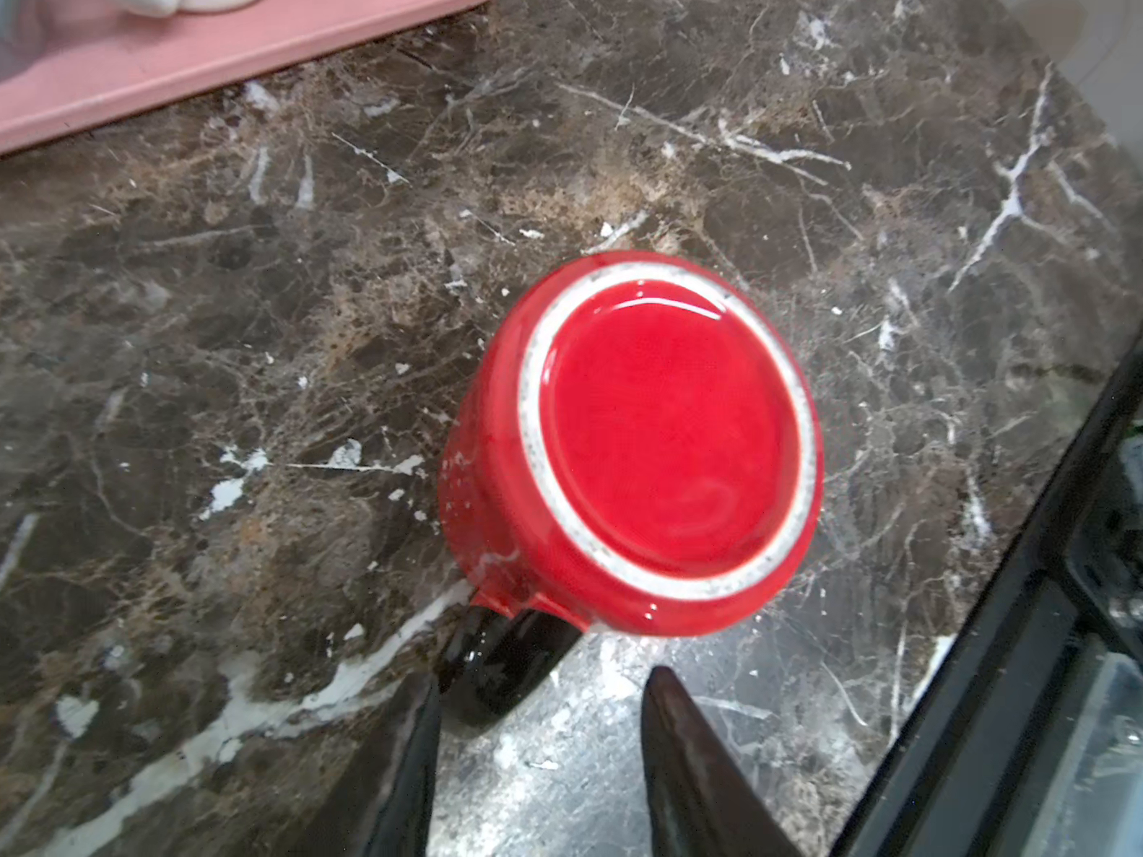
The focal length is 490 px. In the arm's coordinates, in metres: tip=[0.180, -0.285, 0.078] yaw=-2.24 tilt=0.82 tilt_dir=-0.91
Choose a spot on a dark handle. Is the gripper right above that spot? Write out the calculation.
Dark handle: at (479, 692)
Going straight down, the gripper lands at: (485, 666)
Offset right in the picture ≈ -0.001 m
Offset up in the picture ≈ -0.007 m
Picture right, in the arm's axes = (cos(yaw), sin(yaw)) = (cos(-2.24), sin(-2.24)) = (-0.620, -0.784)
Picture up, in the arm's axes = (-sin(yaw), cos(yaw)) = (0.784, -0.620)
Move = offset right × picture right + offset up × picture up = -0.001 × (-0.620, -0.784) + (-0.007) × (0.784, -0.620) = (-0.005, 0.005) m
Goal = tip + move = (0.180, -0.285) + (-0.005, 0.005) = (0.175, -0.280) m
Length of the move = √((-0.005)² + 0.005²) = 0.007 m
Lined up (within 0.02 m)? 0.007 < 0.02, so yes
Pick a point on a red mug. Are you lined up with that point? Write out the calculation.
Red mug: at (632, 470)
Going straight down, the gripper lands at: (485, 666)
Offset right in the picture ≈ 0.018 m
Offset up in the picture ≈ 0.041 m
Picture right, in the arm's axes = (cos(yaw), sin(yaw)) = (cos(-2.24), sin(-2.24)) = (-0.620, -0.784)
Picture up, in the arm's axes = (-sin(yaw), cos(yaw)) = (0.784, -0.620)
Move = offset right × picture right + offset up × picture up = 0.018 × (-0.620, -0.784) + 0.041 × (0.784, -0.620) = (0.021, -0.040) m
Goal = tip + move = (0.180, -0.285) + (0.021, -0.040) = (0.201, -0.325) m
Length of the move = √(0.021² + (-0.040)²) = 0.045 m
Lined up (within 0.02 m)? 0.045 ≥ 0.02, so no
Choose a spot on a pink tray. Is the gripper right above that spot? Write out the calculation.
Pink tray: at (122, 64)
Going straight down, the gripper lands at: (485, 666)
Offset right in the picture ≈ -0.140 m
Offset up in the picture ≈ 0.194 m
Picture right, in the arm's axes = (cos(yaw), sin(yaw)) = (cos(-2.24), sin(-2.24)) = (-0.620, -0.784)
Picture up, in the arm's axes = (-sin(yaw), cos(yaw)) = (0.784, -0.620)
Move = offset right × picture right + offset up × picture up = -0.140 × (-0.620, -0.784) + 0.194 × (0.784, -0.620) = (0.239, -0.011) m
Goal = tip + move = (0.180, -0.285) + (0.239, -0.011) = (0.419, -0.296) m
Length of the move = √(0.239² + (-0.011)²) = 0.239 m
Lined up (within 0.02 m)? 0.239 ≥ 0.02, so no
